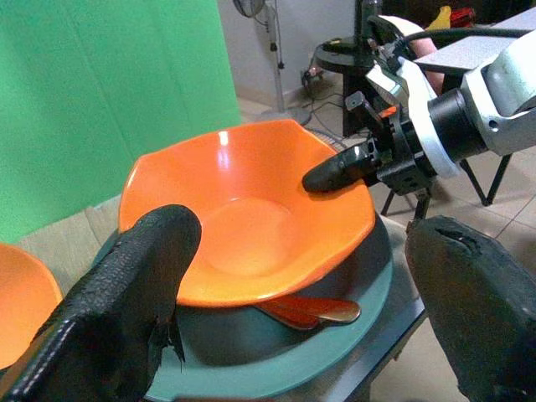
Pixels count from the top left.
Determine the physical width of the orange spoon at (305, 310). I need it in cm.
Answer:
2.0 centimeters
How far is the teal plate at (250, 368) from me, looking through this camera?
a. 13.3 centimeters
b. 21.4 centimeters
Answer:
b
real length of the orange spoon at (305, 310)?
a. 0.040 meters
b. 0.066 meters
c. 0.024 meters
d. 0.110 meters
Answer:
b
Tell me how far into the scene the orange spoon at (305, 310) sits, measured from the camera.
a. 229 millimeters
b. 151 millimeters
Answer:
a
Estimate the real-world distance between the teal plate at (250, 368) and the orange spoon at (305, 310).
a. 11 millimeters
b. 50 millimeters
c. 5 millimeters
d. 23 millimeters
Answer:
b
